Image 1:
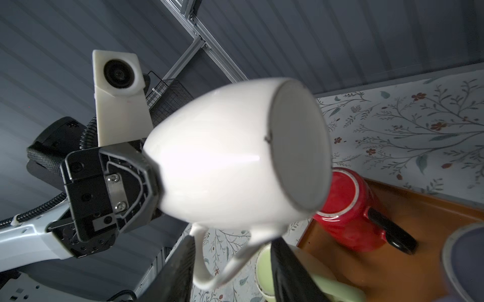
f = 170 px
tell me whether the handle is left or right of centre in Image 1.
Right

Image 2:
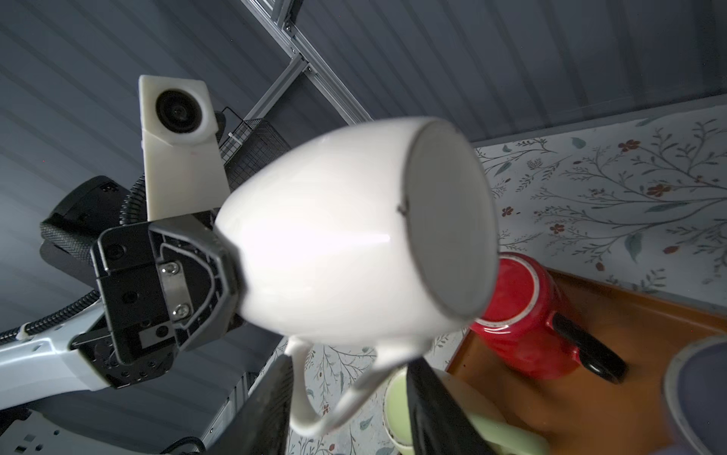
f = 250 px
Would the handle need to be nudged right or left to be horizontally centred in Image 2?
Left

